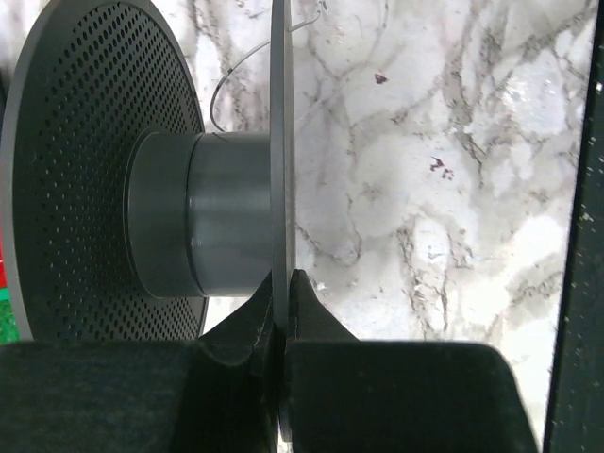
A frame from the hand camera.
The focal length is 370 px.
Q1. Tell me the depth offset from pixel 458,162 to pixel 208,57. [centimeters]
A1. 4.8 centimetres, approximately.

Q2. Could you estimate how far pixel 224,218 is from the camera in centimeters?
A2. Estimated at 14.8 centimetres.

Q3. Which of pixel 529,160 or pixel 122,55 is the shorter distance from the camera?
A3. It's pixel 122,55.

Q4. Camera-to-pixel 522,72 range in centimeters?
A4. Its depth is about 26.0 centimetres.

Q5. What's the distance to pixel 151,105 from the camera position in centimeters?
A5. 16.3 centimetres, roughly.

